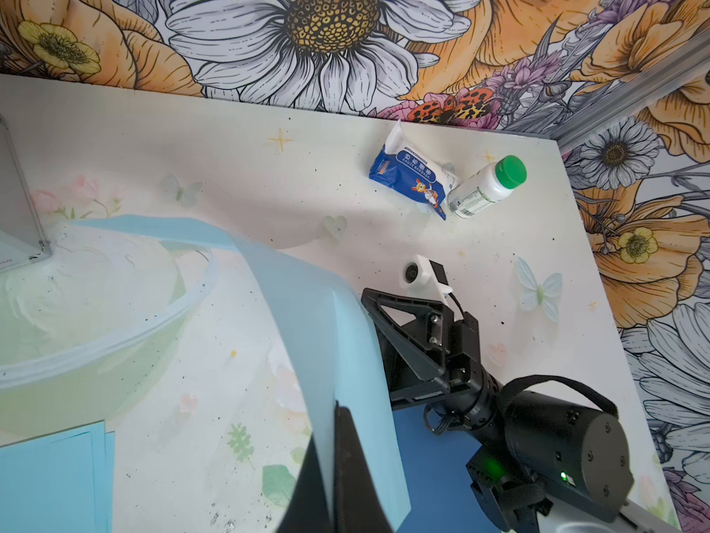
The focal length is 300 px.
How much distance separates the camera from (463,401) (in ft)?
0.80

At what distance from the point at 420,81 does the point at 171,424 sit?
0.51 meters

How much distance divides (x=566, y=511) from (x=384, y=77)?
1.530ft

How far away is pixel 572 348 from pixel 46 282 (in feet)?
2.33

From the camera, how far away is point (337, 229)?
406mm

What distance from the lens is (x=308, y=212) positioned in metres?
0.40

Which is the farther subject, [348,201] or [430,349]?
[348,201]

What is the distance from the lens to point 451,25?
1.181ft

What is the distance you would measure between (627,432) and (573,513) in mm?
420

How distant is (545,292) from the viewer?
52.6 centimetres

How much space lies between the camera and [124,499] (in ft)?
0.86

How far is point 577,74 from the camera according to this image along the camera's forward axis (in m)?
0.50

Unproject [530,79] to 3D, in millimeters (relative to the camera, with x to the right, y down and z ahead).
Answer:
(278, -279, 485)

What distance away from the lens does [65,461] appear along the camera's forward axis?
0.830ft

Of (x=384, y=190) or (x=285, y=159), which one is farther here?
(x=384, y=190)

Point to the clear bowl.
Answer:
(58,332)

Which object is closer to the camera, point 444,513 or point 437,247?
point 444,513

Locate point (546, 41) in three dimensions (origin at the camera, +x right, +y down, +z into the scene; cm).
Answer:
(26.1, -28.8, 41.7)
